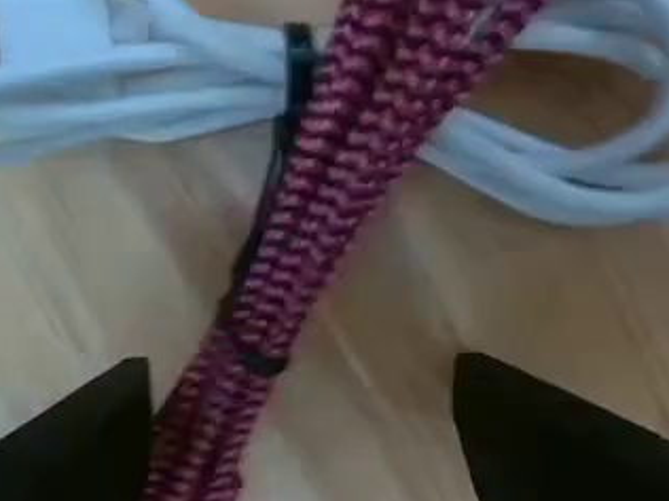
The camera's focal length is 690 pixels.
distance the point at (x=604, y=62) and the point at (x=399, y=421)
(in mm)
65 mm
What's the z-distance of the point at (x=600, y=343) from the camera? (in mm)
115 mm
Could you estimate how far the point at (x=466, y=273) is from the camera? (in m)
0.115 m
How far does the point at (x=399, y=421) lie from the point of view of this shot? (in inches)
4.7 in
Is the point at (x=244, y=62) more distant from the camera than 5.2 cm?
yes
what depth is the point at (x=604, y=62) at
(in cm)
10.8 cm
